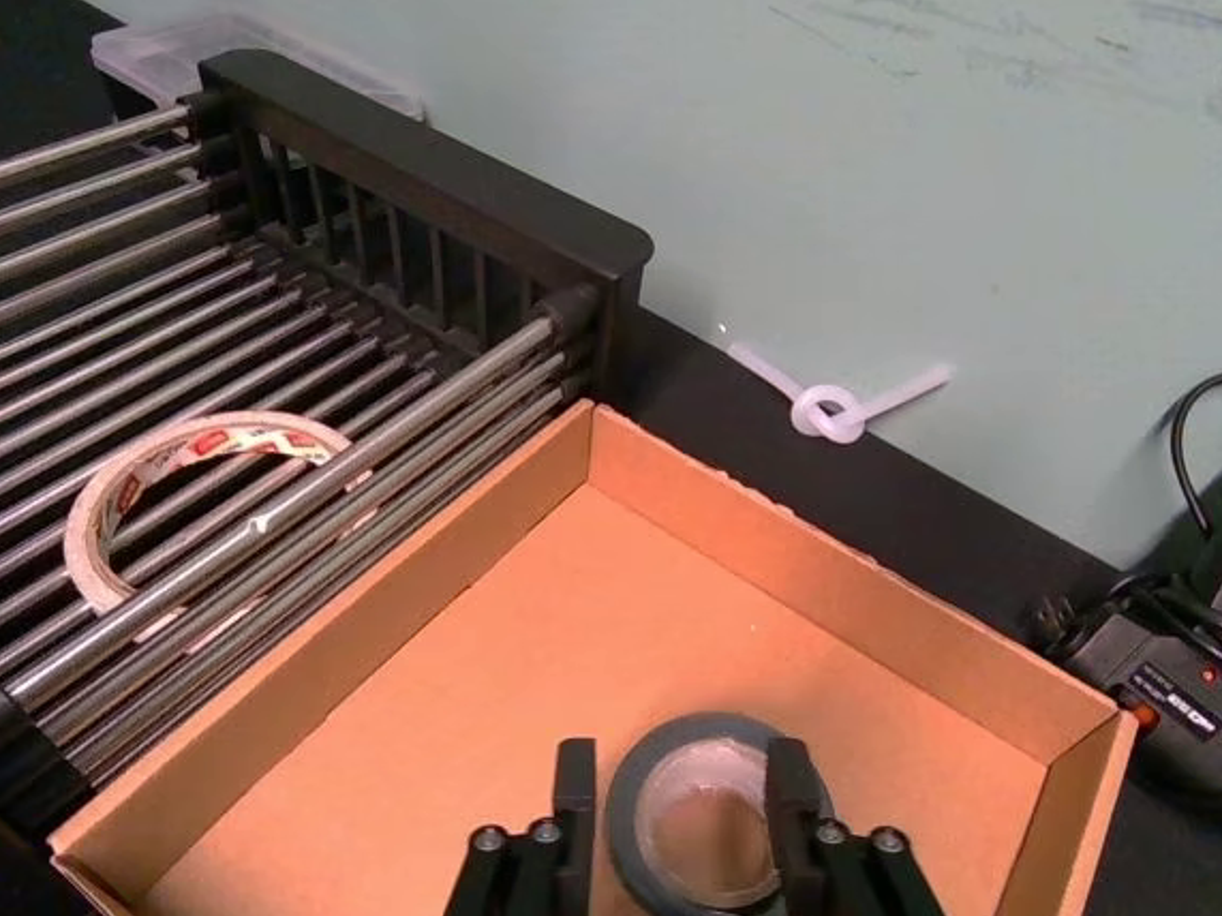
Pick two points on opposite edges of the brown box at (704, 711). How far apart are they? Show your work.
Physical size: about 24.8 cm
Edge pixels: (202, 711), (1118, 711)
Size in pixels = 1118 - 202 = 916 px
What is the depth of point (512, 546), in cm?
30.0
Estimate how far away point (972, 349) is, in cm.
30.8
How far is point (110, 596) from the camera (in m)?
0.237
